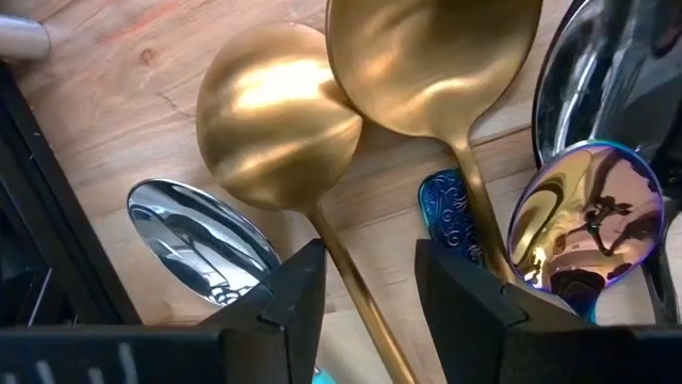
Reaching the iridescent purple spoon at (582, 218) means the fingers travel 52 mm right, 19 mm up and 14 mm back.
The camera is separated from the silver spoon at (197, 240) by 115 mm.
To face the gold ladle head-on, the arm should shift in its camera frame up.
